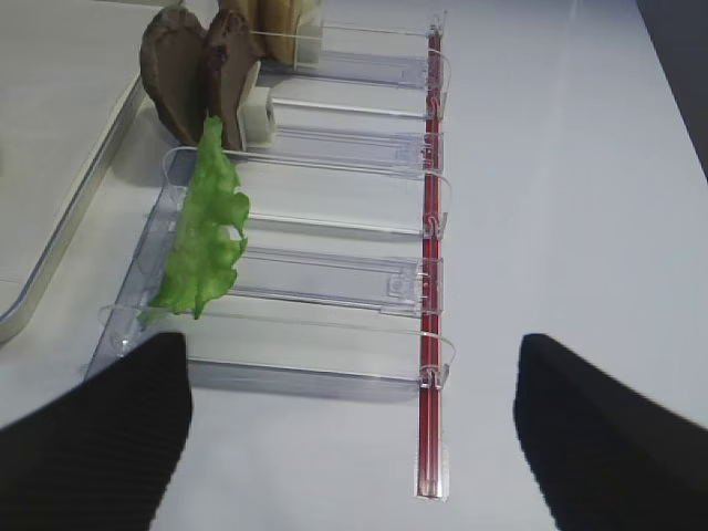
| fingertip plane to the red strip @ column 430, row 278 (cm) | 20.5 |
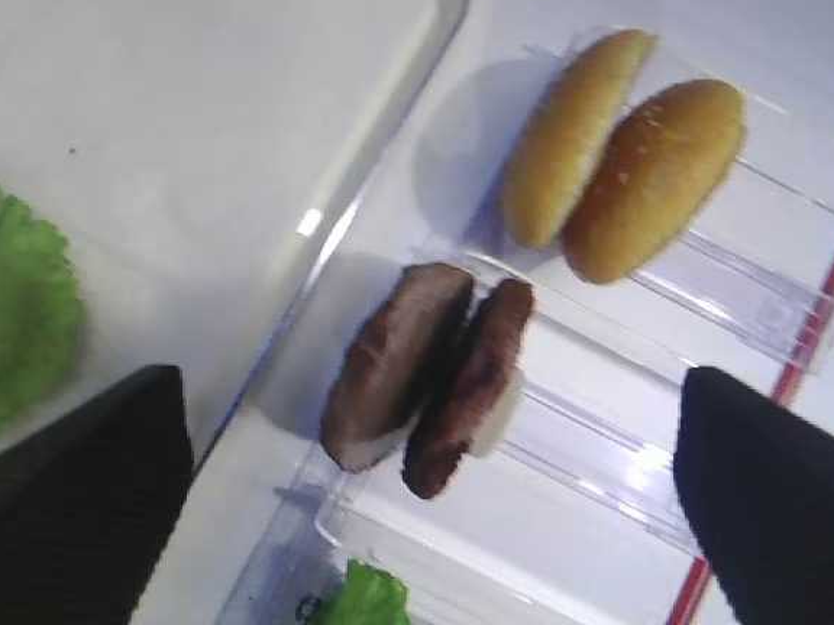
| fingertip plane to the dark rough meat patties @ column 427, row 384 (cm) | 13.4 |
